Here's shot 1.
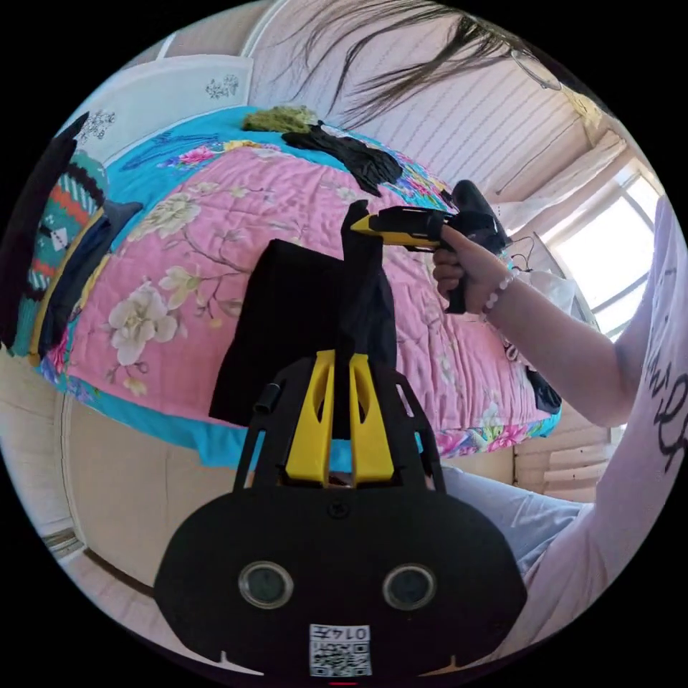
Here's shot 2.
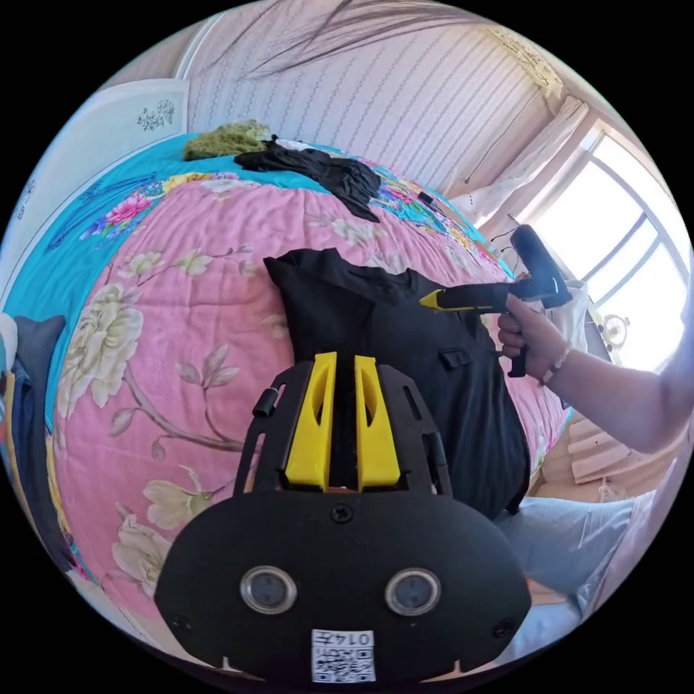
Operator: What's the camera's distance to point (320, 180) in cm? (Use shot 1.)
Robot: 54.0 centimeters from the camera.
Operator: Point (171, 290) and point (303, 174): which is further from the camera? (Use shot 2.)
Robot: Point (303, 174) is the more distant one.
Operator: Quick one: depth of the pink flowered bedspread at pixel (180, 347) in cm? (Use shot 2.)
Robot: Depth: 19.3 centimeters.
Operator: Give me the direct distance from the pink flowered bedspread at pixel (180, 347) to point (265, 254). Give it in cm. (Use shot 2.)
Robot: That's roughly 21.2 centimeters.
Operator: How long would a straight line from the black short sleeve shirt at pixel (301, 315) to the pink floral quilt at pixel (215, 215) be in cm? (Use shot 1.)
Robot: Straight line: 33.2 centimeters.
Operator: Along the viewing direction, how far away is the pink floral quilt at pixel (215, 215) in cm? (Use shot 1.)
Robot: It's 33.7 centimeters away.
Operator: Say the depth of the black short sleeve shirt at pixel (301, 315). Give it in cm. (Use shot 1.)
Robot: Approximately 33.1 centimeters.
